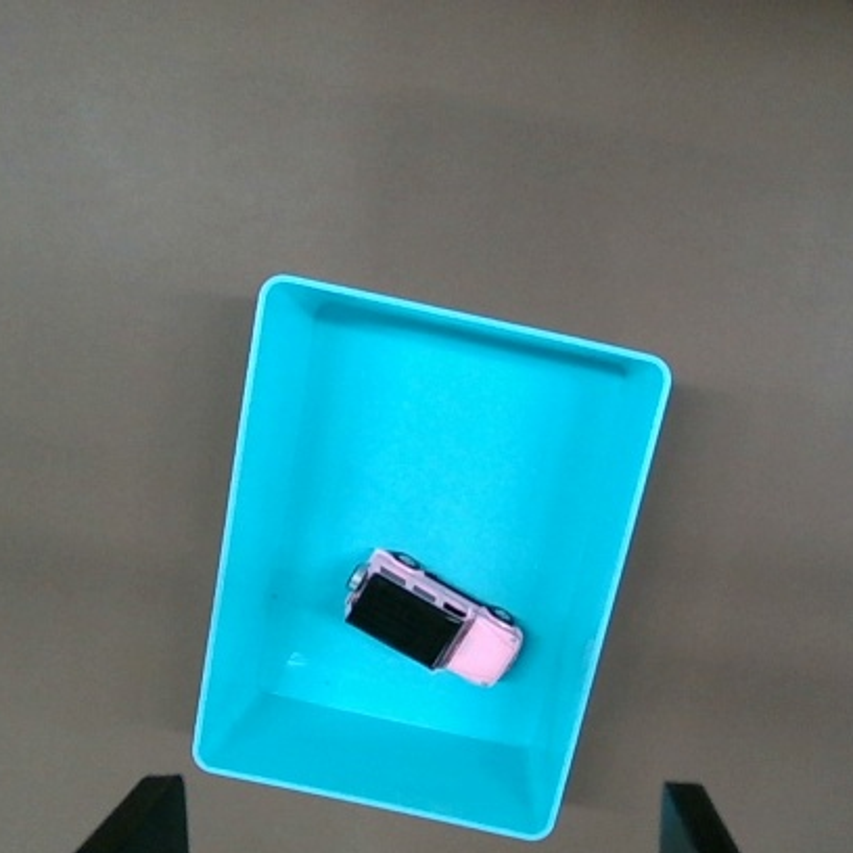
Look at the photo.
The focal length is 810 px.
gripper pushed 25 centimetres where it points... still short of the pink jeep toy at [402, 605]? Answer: Yes.
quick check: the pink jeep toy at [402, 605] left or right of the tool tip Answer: Easy: left.
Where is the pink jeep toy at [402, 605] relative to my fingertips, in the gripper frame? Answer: The gripper should go 4.0 centimetres left, 5.1 centimetres down and 37.6 centimetres forward.
